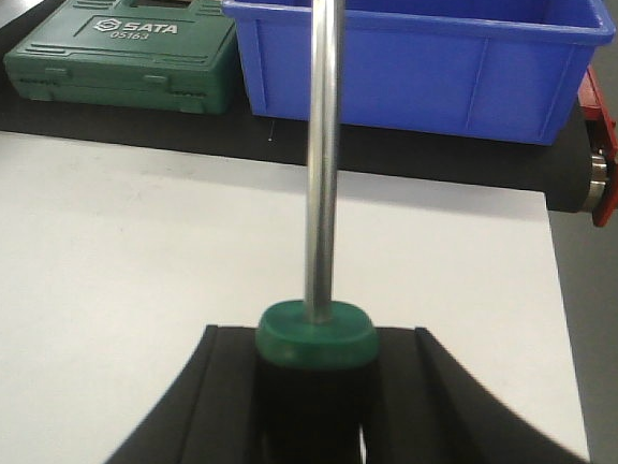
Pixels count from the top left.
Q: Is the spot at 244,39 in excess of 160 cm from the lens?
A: no
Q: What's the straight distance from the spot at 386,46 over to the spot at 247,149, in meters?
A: I'd say 0.25 m.
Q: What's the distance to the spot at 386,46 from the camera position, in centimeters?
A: The camera is 68 cm from the spot at 386,46.
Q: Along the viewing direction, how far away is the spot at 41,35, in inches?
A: Looks like 34 in.
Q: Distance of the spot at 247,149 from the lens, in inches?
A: It's 31 in away.
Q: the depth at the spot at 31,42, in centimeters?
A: Looks like 84 cm.
